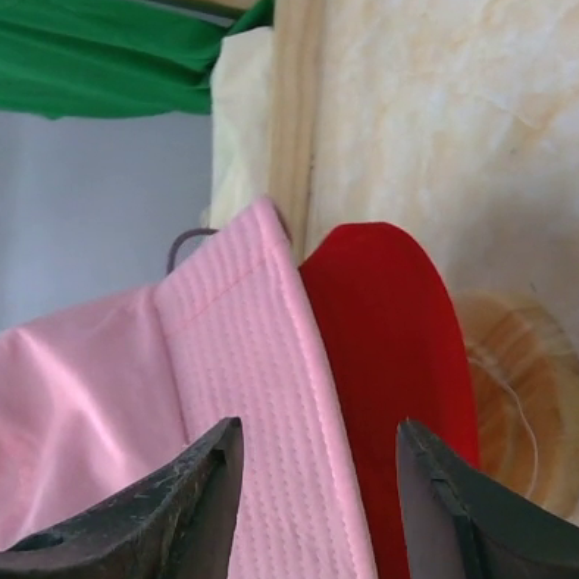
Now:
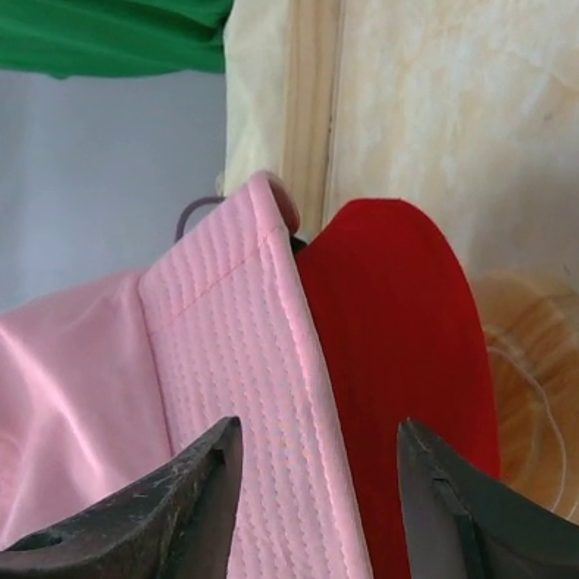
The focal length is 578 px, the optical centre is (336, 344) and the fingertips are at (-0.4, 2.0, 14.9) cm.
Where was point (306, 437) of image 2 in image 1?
[310, 420]
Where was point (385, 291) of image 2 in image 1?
[373, 299]
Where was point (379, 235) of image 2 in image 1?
[366, 251]
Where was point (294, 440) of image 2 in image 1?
[299, 423]
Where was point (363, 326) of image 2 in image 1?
[355, 328]
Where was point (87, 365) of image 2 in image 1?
[109, 364]
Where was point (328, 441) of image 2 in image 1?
[330, 422]
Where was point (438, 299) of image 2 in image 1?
[420, 305]
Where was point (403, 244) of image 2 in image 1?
[387, 259]
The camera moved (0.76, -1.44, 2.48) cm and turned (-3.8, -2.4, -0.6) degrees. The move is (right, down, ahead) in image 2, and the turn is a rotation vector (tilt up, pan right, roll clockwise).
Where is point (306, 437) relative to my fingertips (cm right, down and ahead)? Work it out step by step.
Same point in image 1: (310, 420)
Lens distortion: small
Without the rotation = (310, 420) rotated by (3.8, 2.4, 0.6) degrees = (334, 381)
Shift in y = 381 - 437 = -56 px
Pixels from centre = 381 - 344 = 37 px
Depth = (focal length * move down - pixels from centre * move ahead) / shift = (578 * (-1.44) - 37 * 2.48) / (-56) = (-832.32 - 91.76) / (-56) = -924.08 / (-56) = 16.5 cm
Right of the camera = (x - centre x) * depth / focal length = (306 - 336) * 16.5 / 578 = -0.9 cm
Down from the camera = (y - centre y) * depth / focal length = (437 - 344) * 16.5 / 578 = 2.7 cm
Offset = (right, down, depth) - fingertips = (-0.9, 2.7, 16.5) - (-0.4, 2.0, 14.9) = (-0.5, 0.7, 1.6) cm
Between the fingers? maybe
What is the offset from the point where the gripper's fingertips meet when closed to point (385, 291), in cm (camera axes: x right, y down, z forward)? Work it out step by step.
Same point in image 1: (373, 299)
Lens distortion: small
Without the rotation = (373, 299) rotated by (3.8, 2.4, 0.6) degrees = (398, 260)
Shift in y = 260 - 291 = -31 px
Pixels from centre = 260 - 344 = -84 px
Depth = (focal length * move down - pixels from centre * move ahead) / shift = (578 * (-1.44) - (-84) * 2.48) / (-31) = (-832.32 - (-208.32)) / (-31) = -624 / (-31) = 20.1 cm
Right of the camera = (x - centre x) * depth / focal length = (385 - 336) * 20.1 / 578 = 1.7 cm
Down from the camera = (y - centre y) * depth / focal length = (291 - 344) * 20.1 / 578 = -1.8 cm
Offset = (right, down, depth) - fingertips = (1.7, -1.8, 20.1) - (-0.4, 2.0, 14.9) = (2.1, -3.8, 5.2) cm
Between the fingers? no
